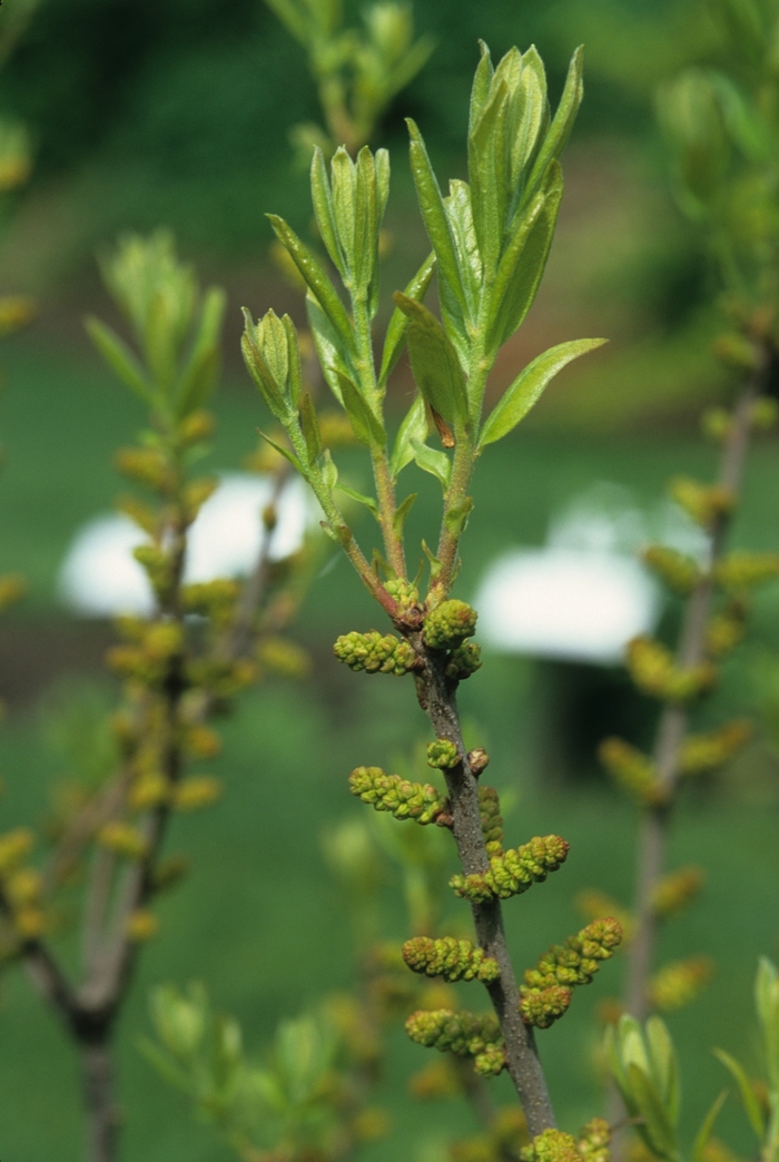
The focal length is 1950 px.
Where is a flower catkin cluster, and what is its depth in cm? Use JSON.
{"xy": [513, 870], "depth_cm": 20.3}
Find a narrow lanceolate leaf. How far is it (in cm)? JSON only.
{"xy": [436, 215], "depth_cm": 20.6}
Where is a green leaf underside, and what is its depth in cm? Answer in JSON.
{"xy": [531, 387], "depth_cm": 21.7}
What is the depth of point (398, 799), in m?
0.208
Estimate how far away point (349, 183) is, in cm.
21.5
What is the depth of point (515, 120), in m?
0.208
